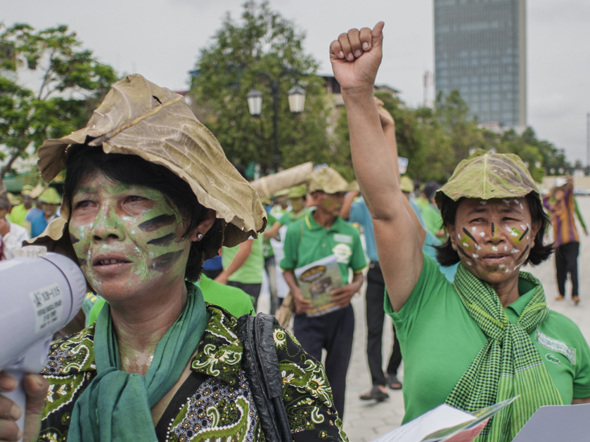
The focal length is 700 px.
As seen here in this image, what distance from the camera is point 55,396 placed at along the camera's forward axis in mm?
1557

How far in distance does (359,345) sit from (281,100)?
19.9 metres

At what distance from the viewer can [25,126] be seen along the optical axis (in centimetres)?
2753

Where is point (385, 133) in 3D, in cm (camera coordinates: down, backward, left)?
(-26, -216, -28)

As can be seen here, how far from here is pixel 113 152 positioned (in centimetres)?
160

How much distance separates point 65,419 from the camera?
154 centimetres

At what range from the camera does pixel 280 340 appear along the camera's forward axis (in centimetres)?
169

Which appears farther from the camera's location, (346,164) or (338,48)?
(346,164)

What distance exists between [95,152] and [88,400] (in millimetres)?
571

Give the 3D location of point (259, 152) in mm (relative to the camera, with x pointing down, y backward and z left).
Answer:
(-2493, -26445, 1334)

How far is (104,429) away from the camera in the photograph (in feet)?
4.80

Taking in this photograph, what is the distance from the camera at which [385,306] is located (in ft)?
7.62

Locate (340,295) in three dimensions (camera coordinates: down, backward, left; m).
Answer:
(0.54, -4.94, -0.32)

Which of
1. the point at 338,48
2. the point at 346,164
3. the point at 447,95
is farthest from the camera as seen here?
the point at 447,95

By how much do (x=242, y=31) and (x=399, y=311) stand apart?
27001mm

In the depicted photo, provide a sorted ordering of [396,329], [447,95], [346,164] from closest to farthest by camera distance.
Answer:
[396,329], [346,164], [447,95]

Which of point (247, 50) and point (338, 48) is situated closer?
point (338, 48)

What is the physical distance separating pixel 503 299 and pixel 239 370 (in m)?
1.02

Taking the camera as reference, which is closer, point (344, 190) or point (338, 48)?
point (338, 48)

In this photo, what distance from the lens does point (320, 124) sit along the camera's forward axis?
92.4ft

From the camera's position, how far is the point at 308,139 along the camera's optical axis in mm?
27298

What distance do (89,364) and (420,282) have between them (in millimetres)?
1090

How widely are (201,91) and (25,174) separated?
935 centimetres
